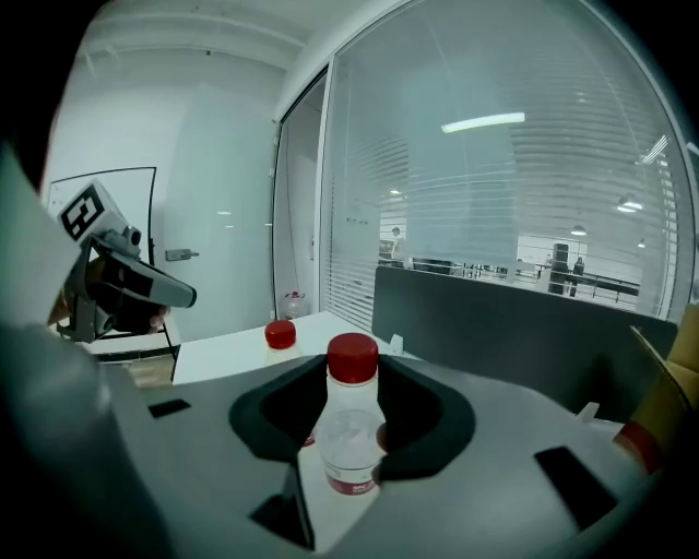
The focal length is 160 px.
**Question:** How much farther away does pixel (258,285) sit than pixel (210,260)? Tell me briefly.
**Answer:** Pixel (258,285) is 14.7 in farther back.

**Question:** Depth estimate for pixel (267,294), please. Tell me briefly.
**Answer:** 59.6 in or so.

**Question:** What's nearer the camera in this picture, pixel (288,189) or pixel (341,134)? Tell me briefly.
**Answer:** I'd say pixel (341,134).

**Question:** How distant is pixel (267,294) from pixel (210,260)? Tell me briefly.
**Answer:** Around 24.2 in, point to point.

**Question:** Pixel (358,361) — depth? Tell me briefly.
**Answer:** About 3.7 in.

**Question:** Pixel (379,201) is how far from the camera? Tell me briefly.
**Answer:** Looks like 22.0 in.

